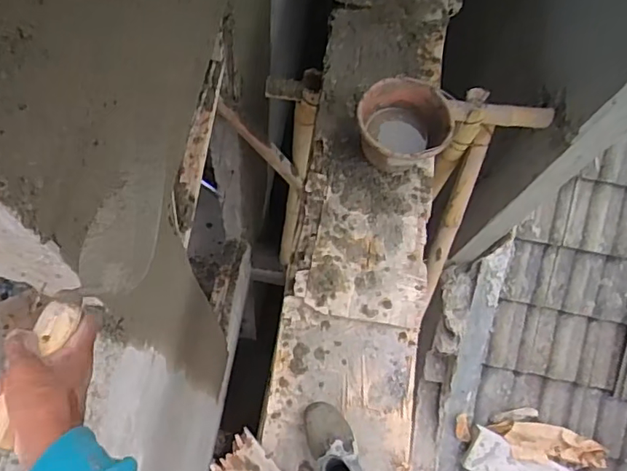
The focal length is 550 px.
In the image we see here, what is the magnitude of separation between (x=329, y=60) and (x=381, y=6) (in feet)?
0.741

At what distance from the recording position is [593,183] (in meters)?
2.319

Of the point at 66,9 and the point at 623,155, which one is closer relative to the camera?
the point at 66,9

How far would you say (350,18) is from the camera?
1.575 m

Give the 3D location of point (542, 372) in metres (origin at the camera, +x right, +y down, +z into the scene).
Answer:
(1.074, 0.647, 2.653)

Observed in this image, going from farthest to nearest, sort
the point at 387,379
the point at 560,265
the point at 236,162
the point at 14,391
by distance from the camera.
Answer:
the point at 560,265 → the point at 236,162 → the point at 387,379 → the point at 14,391

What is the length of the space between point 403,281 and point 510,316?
1454mm

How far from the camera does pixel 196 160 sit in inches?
60.19

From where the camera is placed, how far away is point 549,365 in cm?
263.1

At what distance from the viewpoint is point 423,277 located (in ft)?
4.495

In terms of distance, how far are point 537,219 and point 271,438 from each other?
67.38 inches

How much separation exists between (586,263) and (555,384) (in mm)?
599

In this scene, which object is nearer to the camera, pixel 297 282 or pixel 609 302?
pixel 297 282

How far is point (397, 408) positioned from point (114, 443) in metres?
0.628

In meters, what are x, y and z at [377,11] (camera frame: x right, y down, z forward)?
(0.181, -0.637, 1.574)

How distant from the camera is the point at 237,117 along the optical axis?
1.711m

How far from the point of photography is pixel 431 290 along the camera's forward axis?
210.9cm

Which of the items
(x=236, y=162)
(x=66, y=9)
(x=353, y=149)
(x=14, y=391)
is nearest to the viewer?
(x=14, y=391)

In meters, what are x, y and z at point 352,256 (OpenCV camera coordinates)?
(0.095, 0.052, 1.373)

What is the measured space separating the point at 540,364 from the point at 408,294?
5.216 ft

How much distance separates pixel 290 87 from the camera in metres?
1.595

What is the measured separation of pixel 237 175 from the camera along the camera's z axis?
87.11 inches

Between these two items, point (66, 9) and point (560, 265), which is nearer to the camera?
point (66, 9)
